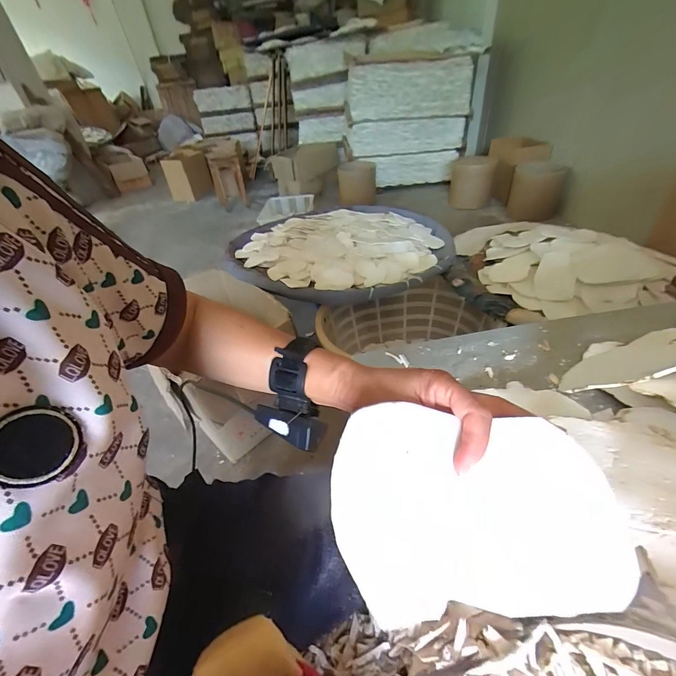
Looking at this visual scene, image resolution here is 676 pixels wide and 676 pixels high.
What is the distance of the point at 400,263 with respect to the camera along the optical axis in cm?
117.5

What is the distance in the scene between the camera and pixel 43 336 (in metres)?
0.155

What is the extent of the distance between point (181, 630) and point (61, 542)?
23.0cm

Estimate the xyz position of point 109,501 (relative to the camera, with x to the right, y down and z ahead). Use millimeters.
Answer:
(-126, 90, 182)

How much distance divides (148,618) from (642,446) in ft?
1.441

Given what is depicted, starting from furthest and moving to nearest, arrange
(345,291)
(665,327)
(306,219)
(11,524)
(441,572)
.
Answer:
(306,219) → (345,291) → (665,327) → (441,572) → (11,524)

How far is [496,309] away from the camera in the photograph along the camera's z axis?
0.954 meters

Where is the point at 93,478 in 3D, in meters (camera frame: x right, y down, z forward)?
(-0.130, 0.075, 0.176)

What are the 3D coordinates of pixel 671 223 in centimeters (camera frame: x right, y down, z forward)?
(148.4, -51.1, 147.4)

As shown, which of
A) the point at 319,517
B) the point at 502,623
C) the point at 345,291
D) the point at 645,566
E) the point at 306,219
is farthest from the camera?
the point at 306,219

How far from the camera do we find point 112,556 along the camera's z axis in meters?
0.179

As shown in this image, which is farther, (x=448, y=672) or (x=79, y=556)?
(x=448, y=672)

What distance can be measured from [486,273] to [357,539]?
1067mm

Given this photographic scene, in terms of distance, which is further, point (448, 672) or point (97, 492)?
point (448, 672)

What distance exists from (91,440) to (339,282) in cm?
99.7

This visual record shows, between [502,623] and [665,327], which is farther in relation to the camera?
[665,327]

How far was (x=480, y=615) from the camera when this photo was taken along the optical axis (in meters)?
0.249

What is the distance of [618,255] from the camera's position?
91.2 cm

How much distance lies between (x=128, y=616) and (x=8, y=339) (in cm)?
18.8

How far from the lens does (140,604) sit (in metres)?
0.218

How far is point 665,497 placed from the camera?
0.907 ft

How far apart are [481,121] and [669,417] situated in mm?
2644

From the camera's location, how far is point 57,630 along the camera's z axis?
0.152 m
